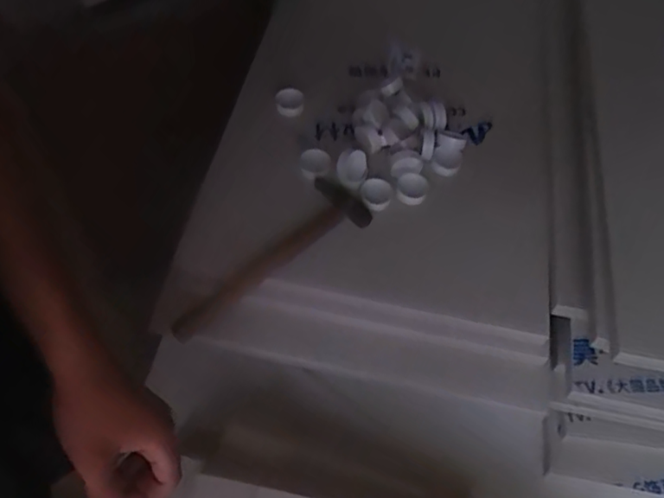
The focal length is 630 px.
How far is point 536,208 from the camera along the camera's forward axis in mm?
718

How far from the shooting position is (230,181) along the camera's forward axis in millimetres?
796

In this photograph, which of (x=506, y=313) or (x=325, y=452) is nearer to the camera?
(x=325, y=452)

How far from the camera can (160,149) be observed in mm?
827

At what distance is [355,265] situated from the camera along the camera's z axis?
2.709 feet

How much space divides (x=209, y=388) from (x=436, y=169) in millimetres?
347

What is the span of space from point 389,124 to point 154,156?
33.3 cm

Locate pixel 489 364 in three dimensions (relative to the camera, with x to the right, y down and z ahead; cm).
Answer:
(16.2, 11.8, 64.5)

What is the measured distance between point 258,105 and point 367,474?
0.424 metres

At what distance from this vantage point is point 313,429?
0.673m

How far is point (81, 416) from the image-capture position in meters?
0.442

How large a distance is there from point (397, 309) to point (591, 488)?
1.025 feet

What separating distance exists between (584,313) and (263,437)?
356mm

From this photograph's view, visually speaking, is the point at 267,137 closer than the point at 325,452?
No

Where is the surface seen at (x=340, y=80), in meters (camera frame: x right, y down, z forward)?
(0.010, -0.195, 0.731)

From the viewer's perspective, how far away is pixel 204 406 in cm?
68.2

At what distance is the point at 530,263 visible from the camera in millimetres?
724

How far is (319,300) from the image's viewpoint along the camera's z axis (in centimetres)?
64.5

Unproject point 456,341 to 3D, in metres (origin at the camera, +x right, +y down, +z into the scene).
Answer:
(0.127, 0.095, 0.641)

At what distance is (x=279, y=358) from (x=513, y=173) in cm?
35.2

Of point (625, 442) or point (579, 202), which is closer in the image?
point (579, 202)
